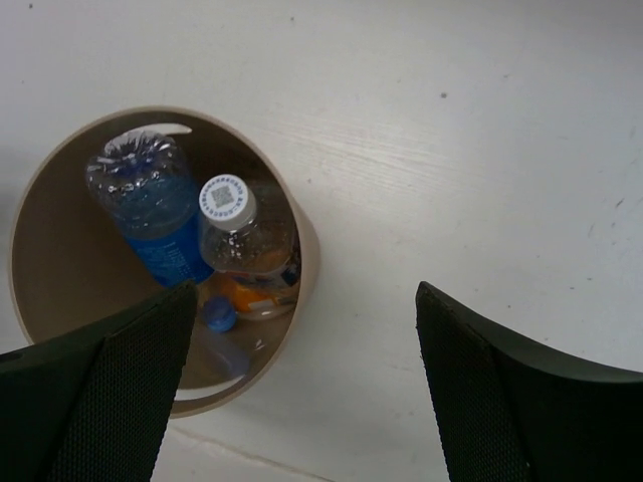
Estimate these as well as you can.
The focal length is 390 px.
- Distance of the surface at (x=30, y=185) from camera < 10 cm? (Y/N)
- N
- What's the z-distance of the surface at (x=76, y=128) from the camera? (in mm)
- 510 mm
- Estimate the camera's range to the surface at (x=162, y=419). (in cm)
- 11.9 cm
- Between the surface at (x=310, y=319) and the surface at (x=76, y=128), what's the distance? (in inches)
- 15.5 in
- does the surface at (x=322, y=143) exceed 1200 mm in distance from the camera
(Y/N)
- N
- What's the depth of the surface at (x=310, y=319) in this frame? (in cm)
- 47.5 cm
